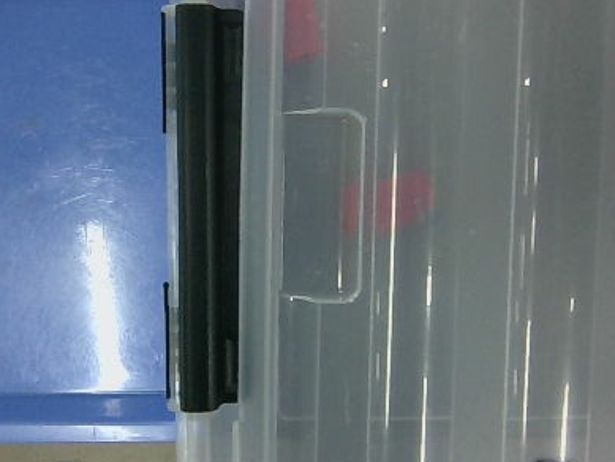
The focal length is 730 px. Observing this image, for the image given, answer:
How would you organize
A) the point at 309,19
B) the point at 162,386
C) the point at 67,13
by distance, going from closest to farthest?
the point at 309,19 < the point at 67,13 < the point at 162,386

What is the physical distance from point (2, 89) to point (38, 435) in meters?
0.230

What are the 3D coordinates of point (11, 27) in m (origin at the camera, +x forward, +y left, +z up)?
(0.466, 0.195, 0.134)

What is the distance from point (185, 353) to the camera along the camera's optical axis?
321mm

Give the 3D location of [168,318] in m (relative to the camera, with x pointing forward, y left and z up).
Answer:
(0.330, 0.063, -0.040)

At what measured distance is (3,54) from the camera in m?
0.467

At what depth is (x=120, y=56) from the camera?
47.2 centimetres

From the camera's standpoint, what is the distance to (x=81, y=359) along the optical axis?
19.41 inches

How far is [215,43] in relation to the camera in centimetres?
31.2

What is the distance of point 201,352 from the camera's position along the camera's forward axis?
32.1cm

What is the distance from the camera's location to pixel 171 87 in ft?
1.036

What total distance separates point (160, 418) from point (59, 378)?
7.7 cm

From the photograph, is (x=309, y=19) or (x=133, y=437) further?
(x=133, y=437)

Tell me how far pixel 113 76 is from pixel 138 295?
0.482 feet

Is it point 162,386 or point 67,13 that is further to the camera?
point 162,386

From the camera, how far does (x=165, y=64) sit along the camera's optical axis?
318 millimetres

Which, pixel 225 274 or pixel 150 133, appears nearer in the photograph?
pixel 225 274

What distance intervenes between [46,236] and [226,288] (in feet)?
0.694

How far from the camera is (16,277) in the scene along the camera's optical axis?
484 millimetres

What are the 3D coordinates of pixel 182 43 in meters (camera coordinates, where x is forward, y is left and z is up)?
(0.309, 0.054, 0.080)

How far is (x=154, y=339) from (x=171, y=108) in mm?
222

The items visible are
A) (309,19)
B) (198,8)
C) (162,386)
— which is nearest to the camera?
(198,8)

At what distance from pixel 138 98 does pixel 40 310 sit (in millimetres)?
158
